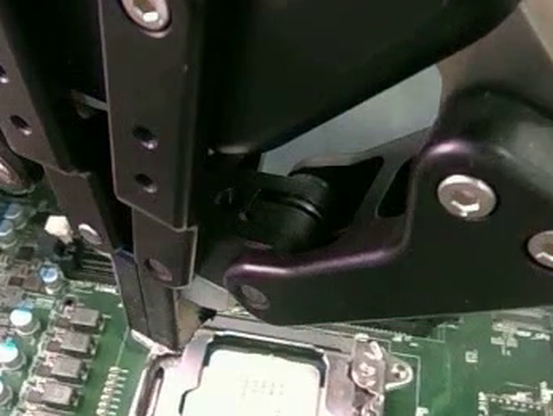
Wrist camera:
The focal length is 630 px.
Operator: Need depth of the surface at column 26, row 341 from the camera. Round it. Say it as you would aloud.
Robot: Twenty-three centimetres
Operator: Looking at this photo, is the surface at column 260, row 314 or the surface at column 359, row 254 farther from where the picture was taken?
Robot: The surface at column 260, row 314
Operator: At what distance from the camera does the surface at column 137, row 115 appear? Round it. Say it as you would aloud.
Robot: Eight centimetres
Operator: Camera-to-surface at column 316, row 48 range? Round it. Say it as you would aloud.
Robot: Seven centimetres
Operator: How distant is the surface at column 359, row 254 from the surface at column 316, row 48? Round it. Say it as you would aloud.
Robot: Three centimetres
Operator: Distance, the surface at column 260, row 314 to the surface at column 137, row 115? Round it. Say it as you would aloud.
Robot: Five centimetres
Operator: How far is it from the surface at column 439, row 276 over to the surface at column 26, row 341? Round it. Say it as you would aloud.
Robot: Nineteen centimetres
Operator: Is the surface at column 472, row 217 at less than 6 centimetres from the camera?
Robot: No
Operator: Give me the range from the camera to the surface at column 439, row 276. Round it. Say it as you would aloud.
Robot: Nine centimetres
